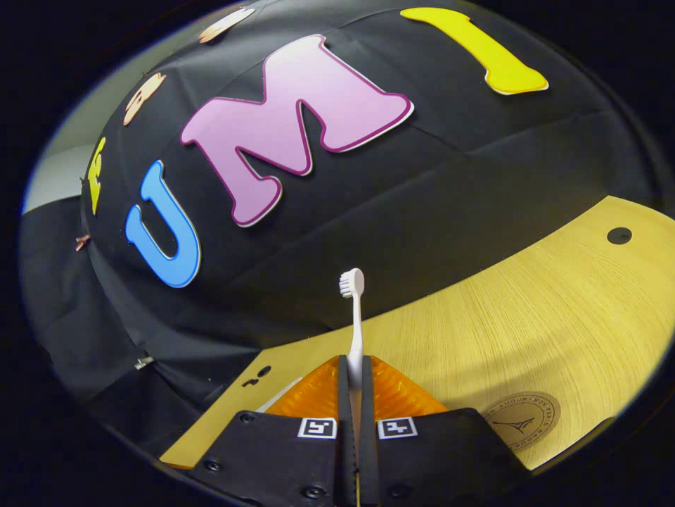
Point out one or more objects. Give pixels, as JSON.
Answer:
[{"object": "coaster", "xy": [519, 421]}, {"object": "toothbrush", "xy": [355, 317]}]

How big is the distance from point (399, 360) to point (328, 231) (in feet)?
0.844

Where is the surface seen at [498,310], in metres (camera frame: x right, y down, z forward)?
(0.218, 0.087, 0.241)

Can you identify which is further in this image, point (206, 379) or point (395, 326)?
point (206, 379)

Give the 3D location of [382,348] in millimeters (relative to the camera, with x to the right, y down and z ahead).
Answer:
(73, 178, 338)

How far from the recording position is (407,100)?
0.249 meters

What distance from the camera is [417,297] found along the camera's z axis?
414mm

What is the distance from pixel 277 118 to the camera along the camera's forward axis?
292mm

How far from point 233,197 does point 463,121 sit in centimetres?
41.1

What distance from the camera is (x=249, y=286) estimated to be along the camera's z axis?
18.59 inches

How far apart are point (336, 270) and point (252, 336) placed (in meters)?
0.380

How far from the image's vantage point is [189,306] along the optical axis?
1.825 ft

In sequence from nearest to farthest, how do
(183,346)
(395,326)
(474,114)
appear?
1. (474,114)
2. (395,326)
3. (183,346)

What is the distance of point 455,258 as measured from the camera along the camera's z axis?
0.357 meters

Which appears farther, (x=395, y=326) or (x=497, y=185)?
(x=395, y=326)

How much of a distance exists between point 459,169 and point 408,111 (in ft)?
0.414

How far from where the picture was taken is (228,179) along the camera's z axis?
0.354 metres

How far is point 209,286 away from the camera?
496 mm
